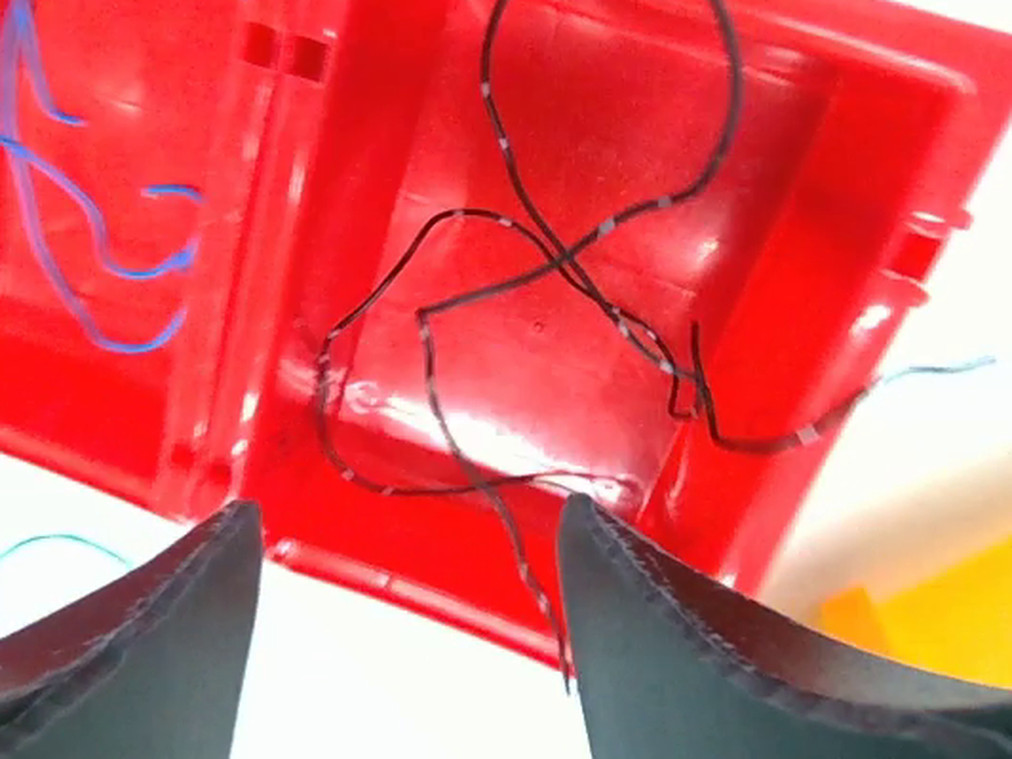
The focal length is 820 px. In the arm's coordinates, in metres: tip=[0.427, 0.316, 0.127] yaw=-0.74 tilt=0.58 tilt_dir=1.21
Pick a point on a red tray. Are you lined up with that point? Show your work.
Red tray: pixel (276, 92)
Spot straight below the gripper: (484, 356)
Gap right in the image ~ -0.027 m
Gap up in the image ~ 0.070 m
Image right, in the arm's axes = (cos(yaw), sin(yaw)) = (cos(-0.74), sin(-0.74)) = (0.738, -0.674)
Image up, in the arm's axes = (-sin(yaw), cos(yaw)) = (0.674, 0.738)
Move = gap right * image right + gap up * image up = -0.027 * (0.738, -0.674) + 0.070 * (0.674, 0.738) = (0.027, 0.070) m
New position = tip + move = (0.427, 0.316) + (0.027, 0.070) = (0.454, 0.386) m
Length of the move = sqrt(0.027**2 + 0.070**2) = 0.075 m
Lined up (within 0.02 m)? 0.075 >= 0.02, so no
